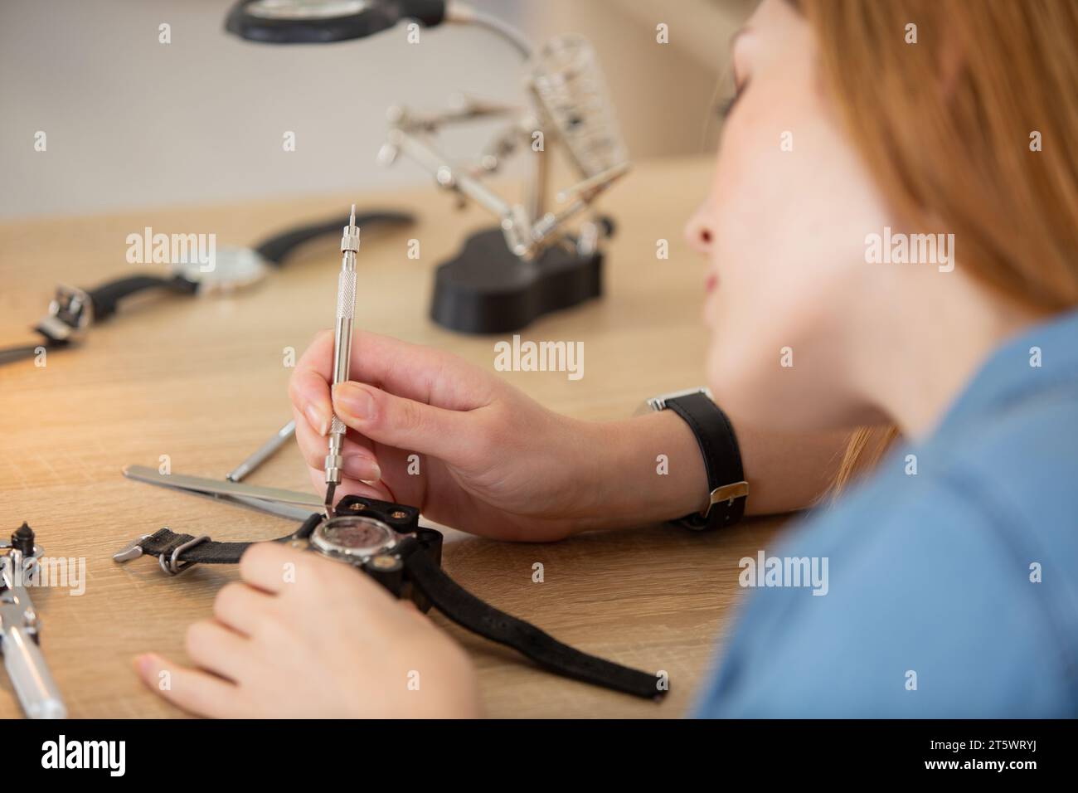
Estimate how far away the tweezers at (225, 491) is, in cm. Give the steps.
Opposite edges: (124, 475), (323, 509)
True span parallel to the image plane ≈ 14.7 cm
Span in pixels = √((323 - 124)² + (509 - 475)²) = 202 px
Focal length ≈ 1200 px
Distance from the camera = focal length · true span / span in pixels = 1200 · 14.7 / 202 = 87.3 cm
